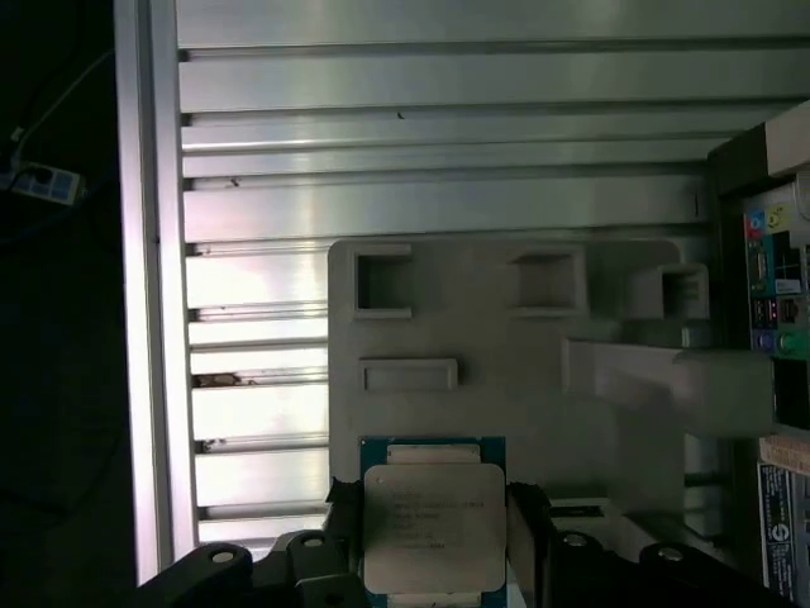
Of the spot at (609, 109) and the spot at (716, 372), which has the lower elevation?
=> The spot at (609, 109)
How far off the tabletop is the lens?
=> 12 in
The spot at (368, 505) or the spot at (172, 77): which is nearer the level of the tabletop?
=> The spot at (172, 77)
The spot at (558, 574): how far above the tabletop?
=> 8 in
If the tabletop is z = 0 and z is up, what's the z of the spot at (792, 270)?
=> 2 in
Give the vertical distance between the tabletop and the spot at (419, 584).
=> 6 in
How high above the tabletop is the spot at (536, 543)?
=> 7 in
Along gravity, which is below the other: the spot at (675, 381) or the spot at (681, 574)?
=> The spot at (675, 381)
